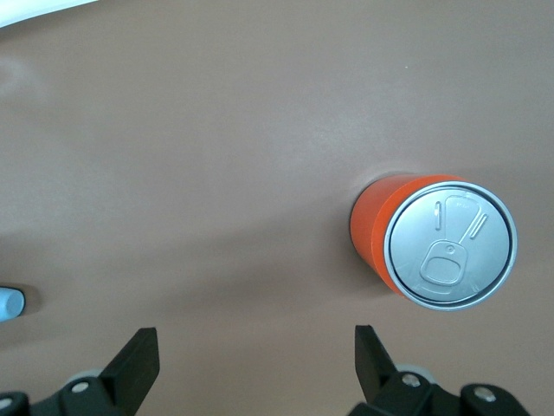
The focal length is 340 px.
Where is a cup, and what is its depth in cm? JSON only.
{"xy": [9, 303], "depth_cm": 62.6}
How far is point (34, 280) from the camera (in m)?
0.665
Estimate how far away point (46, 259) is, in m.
0.659
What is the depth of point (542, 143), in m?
0.587
